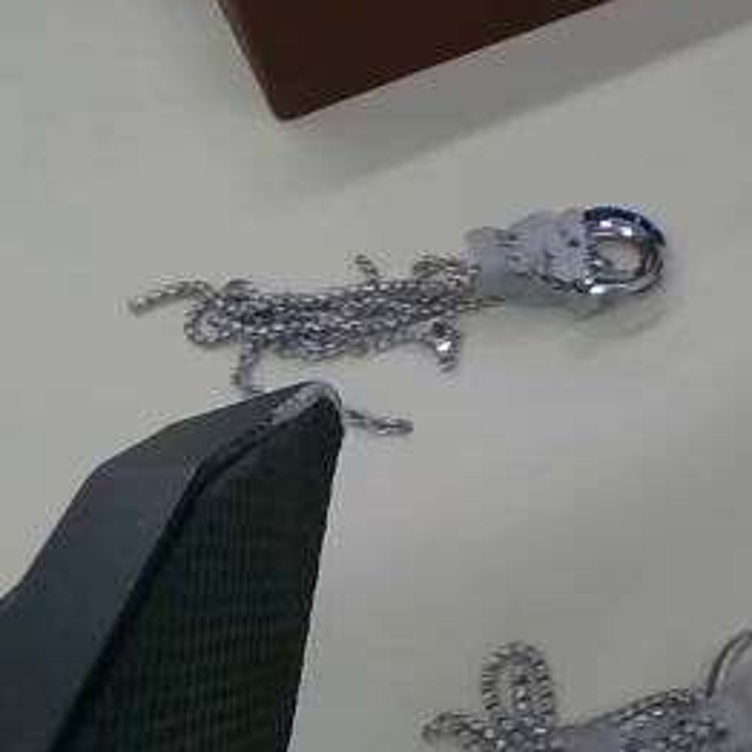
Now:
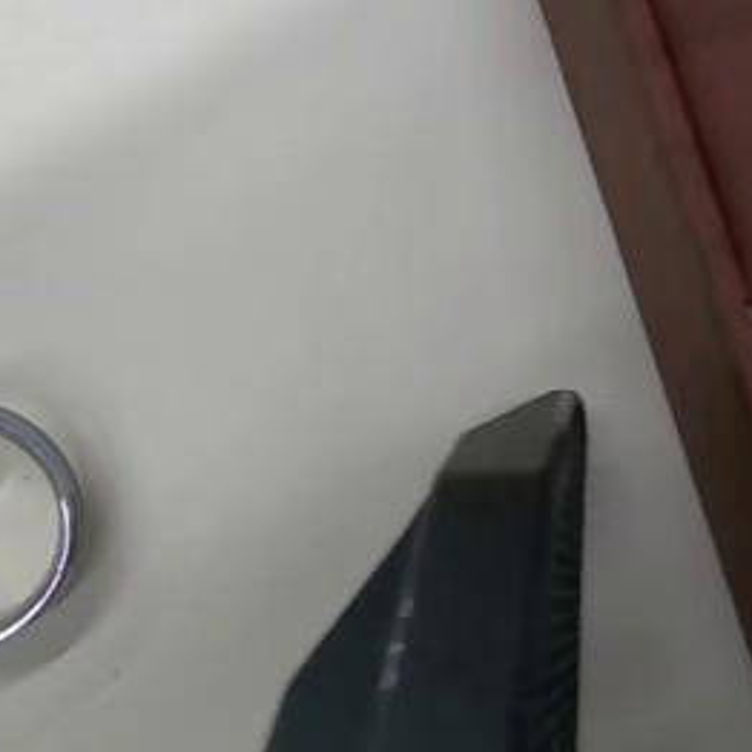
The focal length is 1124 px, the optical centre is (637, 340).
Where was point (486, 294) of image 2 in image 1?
out of view
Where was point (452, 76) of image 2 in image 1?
out of view
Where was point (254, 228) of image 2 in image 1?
out of view
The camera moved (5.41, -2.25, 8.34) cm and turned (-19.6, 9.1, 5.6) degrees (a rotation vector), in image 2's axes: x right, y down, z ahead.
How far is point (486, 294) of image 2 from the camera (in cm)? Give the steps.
In image 1: out of view, so can't triangulate
Depth ≈ 10.7 cm
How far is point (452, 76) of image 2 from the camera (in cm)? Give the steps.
In image 1: out of view, so can't triangulate
Depth ≈ 11.2 cm
